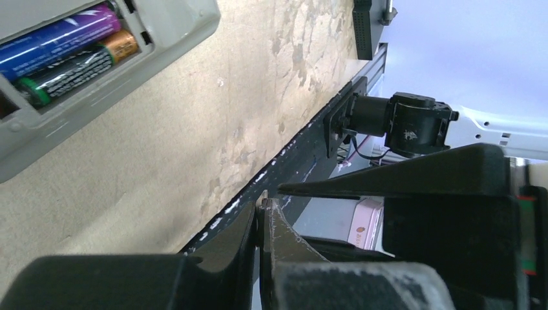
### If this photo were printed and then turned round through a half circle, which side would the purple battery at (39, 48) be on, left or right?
right

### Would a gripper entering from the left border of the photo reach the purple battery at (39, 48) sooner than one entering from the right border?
yes

